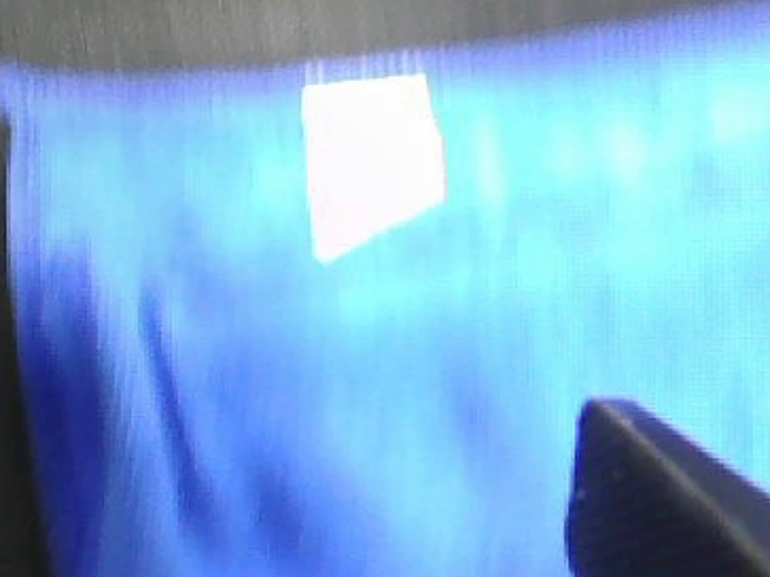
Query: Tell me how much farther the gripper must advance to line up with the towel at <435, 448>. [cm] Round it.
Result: 5cm.
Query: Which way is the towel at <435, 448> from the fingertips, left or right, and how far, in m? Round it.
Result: Right: 0.03m.
